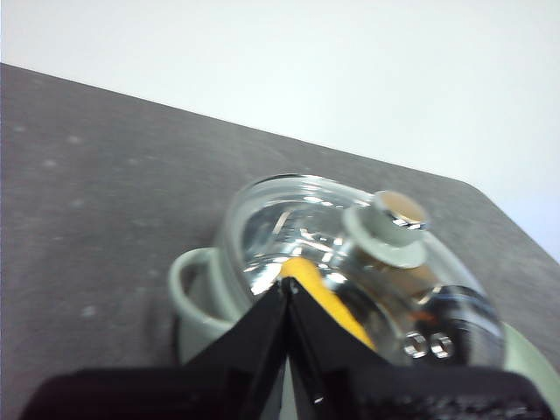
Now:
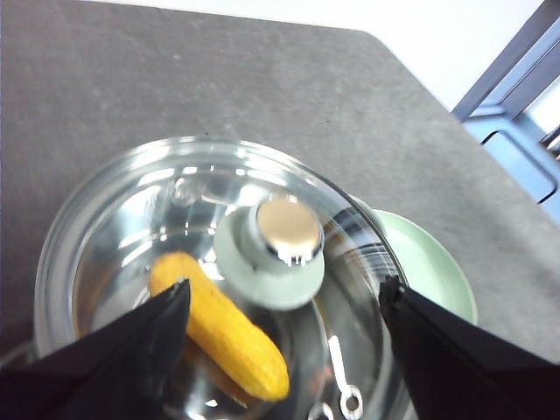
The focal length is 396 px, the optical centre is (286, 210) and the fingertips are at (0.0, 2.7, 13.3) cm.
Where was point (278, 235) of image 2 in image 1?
[395, 210]
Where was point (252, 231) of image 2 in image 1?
[377, 204]
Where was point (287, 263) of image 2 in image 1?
[400, 227]
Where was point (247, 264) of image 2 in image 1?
[368, 233]
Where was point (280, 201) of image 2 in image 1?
[398, 197]
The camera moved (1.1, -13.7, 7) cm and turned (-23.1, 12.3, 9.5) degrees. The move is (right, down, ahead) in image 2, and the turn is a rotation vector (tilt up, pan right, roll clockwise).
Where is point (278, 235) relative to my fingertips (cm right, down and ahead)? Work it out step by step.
In image 1: (395, 210)
Lens distortion: small
Without the rotation = (395, 210) rotated by (23.1, -12.3, -9.5) degrees = (297, 32)
Disparity in y = 32 - 235 = -203 px
Pixels from centre = 32 - 210 = -178 px
Depth = (focal length * move down - pixels from centre * move ahead) / disparity = (396 * (-13.7) - (-178) * 7) / (-203) = (-5425.2 - (-1246)) / (-203) = -4179.2 / (-203) = 20.6 cm
Right of the camera = (x - centre x) * depth / focal length = (278 - 286) * 20.6 / 396 = -0.4 cm
Down from the camera = (y - centre y) * depth / focal length = (235 - 210) * 20.6 / 396 = 1.3 cm
From the fingertips = (right, down, depth) - fingertips = (-0.4, 1.3, 20.6) - (0.0, 2.7, 13.3) = (-0.4, -1.4, 7.3) cm
Would closing now pinch that exact spot? no
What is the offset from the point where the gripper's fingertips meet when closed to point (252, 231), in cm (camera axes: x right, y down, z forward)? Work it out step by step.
In image 1: (377, 204)
Lens distortion: small
Without the rotation = (377, 204) rotated by (23.1, -12.3, -9.5) degrees = (278, 27)
Disparity in y = 27 - 231 = -204 px
Pixels from centre = 27 - 210 = -183 px
Depth = (focal length * move down - pixels from centre * move ahead) / disparity = (396 * (-13.7) - (-183) * 7) / (-204) = (-5425.2 - (-1281)) / (-204) = -4144.2 / (-204) = 20.3 cm
Right of the camera = (x - centre x) * depth / focal length = (252 - 286) * 20.3 / 396 = -1.7 cm
Down from the camera = (y - centre y) * depth / focal length = (231 - 210) * 20.3 / 396 = 1.1 cm
From the fingertips = (right, down, depth) - fingertips = (-1.7, 1.1, 20.3) - (0.0, 2.7, 13.3) = (-1.7, -1.6, 7.0) cm
Would closing now pinch that exact spot? no
